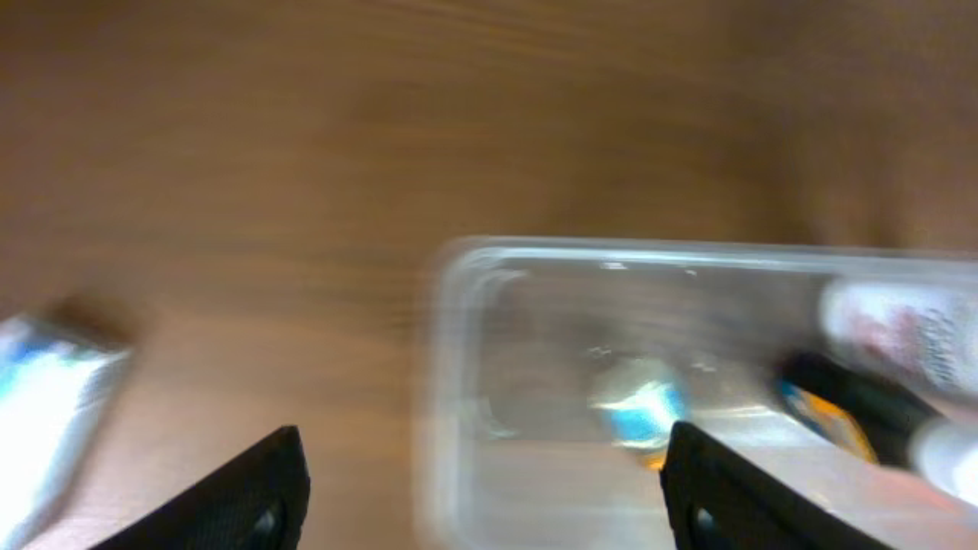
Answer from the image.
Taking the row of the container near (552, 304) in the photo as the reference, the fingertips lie below it.
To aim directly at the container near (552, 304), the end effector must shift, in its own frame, down.
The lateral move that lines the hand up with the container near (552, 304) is 4 centimetres to the right.
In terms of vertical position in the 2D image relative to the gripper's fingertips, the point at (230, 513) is further down.
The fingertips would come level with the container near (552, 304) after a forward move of 19 centimetres.
